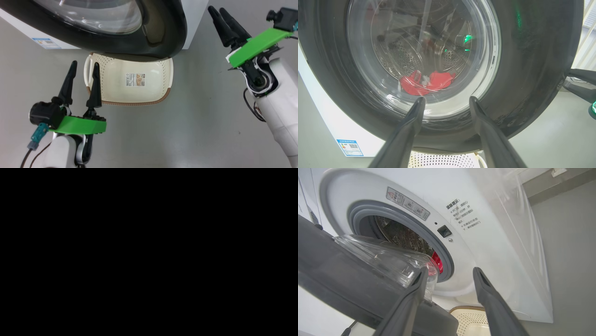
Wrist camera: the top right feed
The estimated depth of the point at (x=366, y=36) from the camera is 10.2 inches.
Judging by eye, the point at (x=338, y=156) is 17.3 inches from the camera.
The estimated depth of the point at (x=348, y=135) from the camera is 14.5 inches.
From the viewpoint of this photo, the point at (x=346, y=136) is 14.5 inches away.
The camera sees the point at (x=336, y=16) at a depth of 7.9 inches.
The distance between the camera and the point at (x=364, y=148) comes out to 16.1 inches.
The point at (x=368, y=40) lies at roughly 10.4 inches from the camera.
